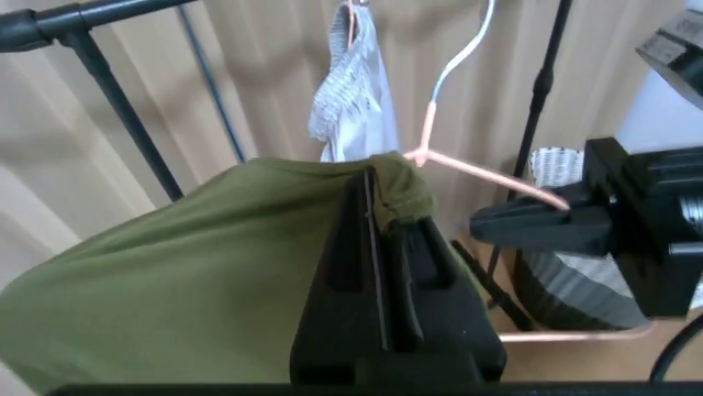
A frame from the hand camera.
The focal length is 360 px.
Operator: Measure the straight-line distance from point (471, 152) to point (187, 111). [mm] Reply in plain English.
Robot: Best guess: 835 millimeters.
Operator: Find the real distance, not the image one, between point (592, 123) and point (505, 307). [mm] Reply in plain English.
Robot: About 738 millimeters.
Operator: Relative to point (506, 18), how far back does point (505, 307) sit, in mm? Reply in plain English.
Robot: That's about 357 millimeters.
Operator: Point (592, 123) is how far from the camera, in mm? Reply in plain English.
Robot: The depth is 1282 millimeters.
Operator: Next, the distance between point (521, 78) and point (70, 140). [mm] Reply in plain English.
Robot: Approximately 1083 millimeters.
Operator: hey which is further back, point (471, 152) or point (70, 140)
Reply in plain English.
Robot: That would be point (471, 152).
